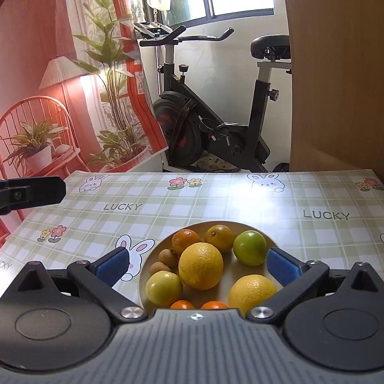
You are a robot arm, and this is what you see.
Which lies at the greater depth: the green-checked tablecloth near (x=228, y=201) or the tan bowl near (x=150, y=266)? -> the green-checked tablecloth
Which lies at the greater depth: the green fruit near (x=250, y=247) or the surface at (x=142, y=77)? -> the surface at (x=142, y=77)
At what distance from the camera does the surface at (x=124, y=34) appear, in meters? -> approx. 0.897 m
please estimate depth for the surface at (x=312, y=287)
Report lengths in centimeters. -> approx. 6.5 cm
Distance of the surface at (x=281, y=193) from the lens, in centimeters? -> approx. 40.5 cm
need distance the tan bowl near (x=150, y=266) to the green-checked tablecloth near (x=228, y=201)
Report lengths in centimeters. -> approx. 19.7 cm
